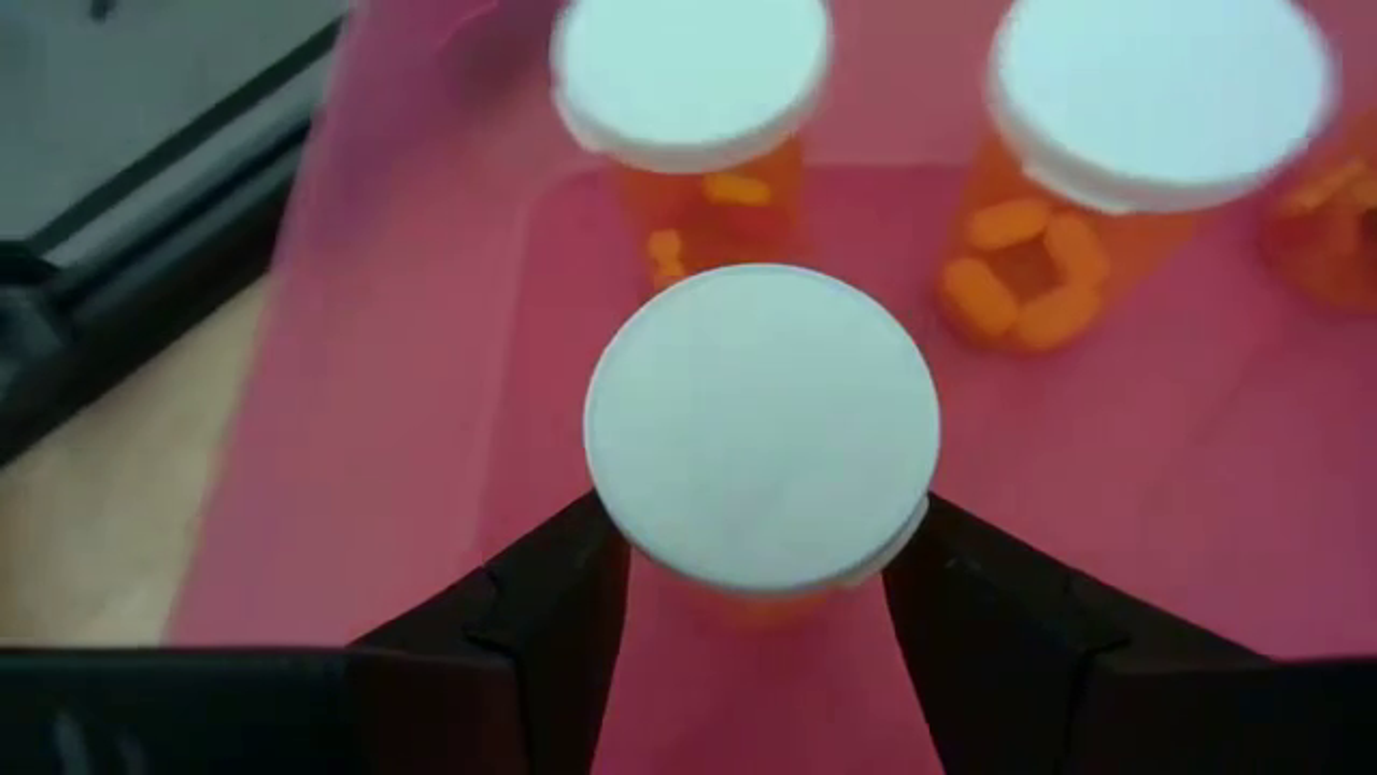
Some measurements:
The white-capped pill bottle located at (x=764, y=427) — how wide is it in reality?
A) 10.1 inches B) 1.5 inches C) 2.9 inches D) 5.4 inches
B

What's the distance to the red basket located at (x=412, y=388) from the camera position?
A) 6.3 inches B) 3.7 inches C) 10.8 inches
A

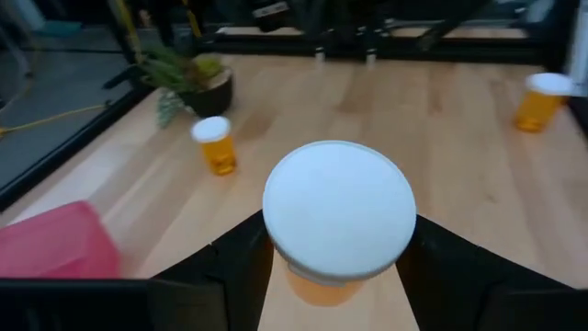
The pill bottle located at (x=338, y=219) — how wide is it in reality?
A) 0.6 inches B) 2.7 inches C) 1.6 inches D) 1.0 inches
C

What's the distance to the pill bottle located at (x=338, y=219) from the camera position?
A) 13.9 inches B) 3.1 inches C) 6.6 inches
B

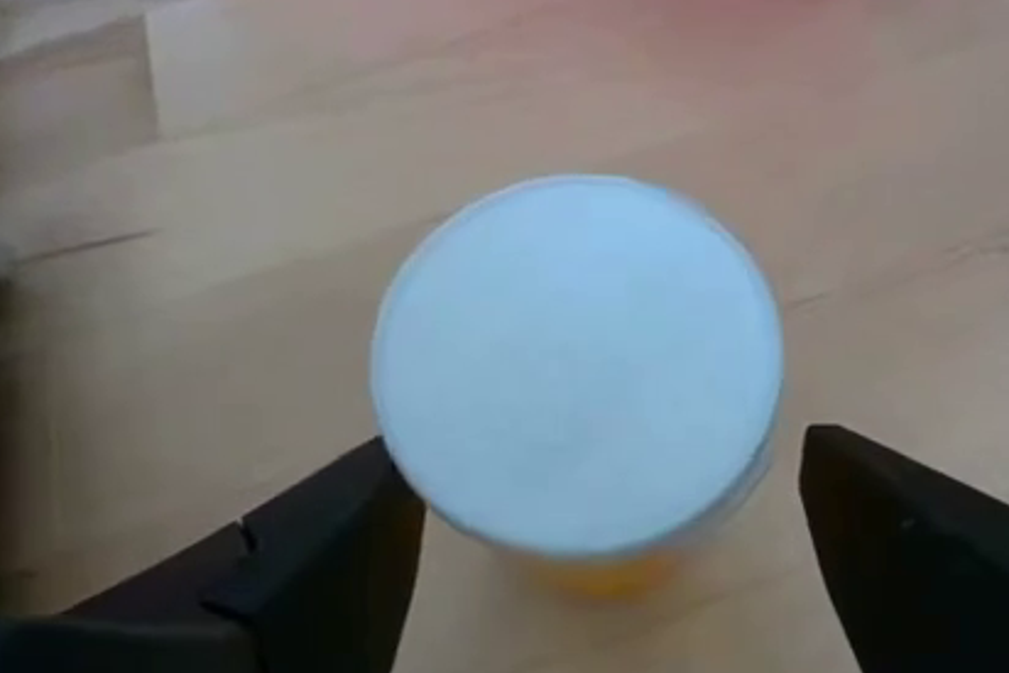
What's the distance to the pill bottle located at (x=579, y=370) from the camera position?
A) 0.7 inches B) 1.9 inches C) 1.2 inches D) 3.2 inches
D

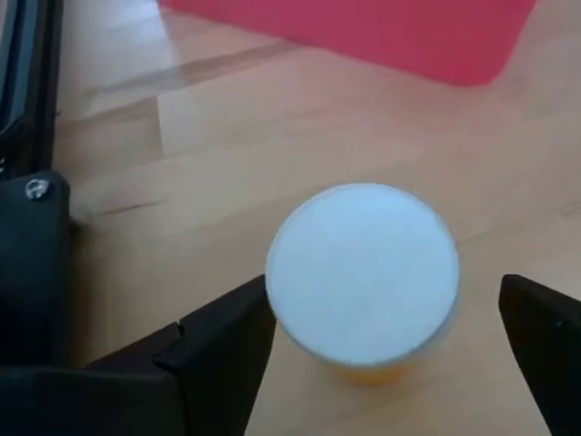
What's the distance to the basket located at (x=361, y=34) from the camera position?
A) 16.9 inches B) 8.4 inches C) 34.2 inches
B

